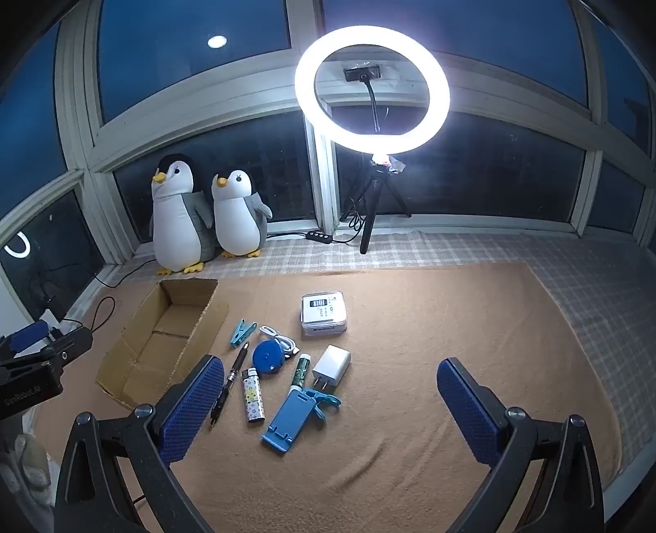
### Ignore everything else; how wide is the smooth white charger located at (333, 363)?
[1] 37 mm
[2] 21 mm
[1] 37 mm

